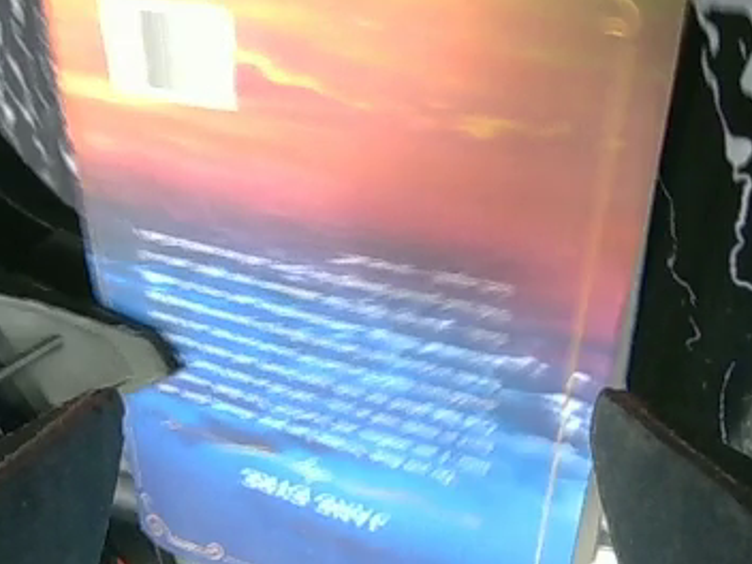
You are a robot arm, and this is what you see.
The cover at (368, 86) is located 6.8cm from the end effector's fingertips.
